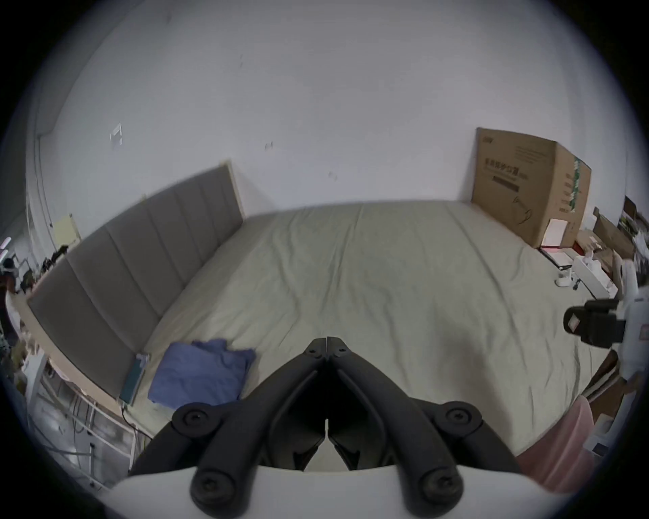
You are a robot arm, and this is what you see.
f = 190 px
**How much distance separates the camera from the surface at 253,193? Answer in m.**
Roughly 1.057 m.

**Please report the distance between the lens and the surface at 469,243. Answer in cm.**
About 58.9 cm from the camera.

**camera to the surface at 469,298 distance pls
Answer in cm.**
I'd estimate 39.3 cm.

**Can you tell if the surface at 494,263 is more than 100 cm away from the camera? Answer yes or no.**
no

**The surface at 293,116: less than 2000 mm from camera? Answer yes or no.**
yes

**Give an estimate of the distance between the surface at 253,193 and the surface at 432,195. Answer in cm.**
Approximately 107.9 cm.

